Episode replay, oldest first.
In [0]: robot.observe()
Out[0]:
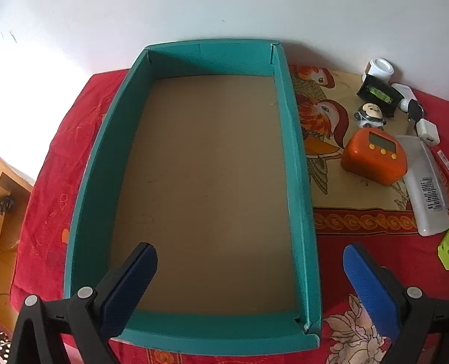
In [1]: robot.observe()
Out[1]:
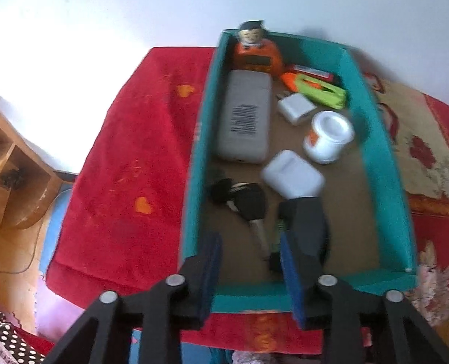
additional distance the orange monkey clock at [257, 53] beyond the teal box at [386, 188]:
10.4 cm.
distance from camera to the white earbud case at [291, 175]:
21.7 cm.
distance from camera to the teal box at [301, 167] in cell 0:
19.1 cm.
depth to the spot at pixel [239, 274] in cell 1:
19.3 cm.
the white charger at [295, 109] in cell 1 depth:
26.8 cm.
